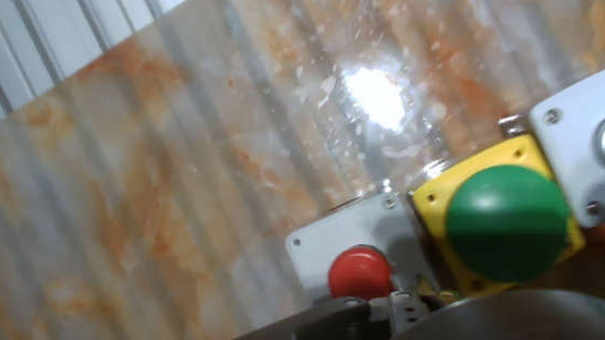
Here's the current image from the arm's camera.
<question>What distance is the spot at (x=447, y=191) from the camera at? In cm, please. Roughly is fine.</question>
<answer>27 centimeters</answer>
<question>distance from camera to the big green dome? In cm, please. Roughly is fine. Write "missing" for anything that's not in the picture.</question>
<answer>25 centimeters</answer>
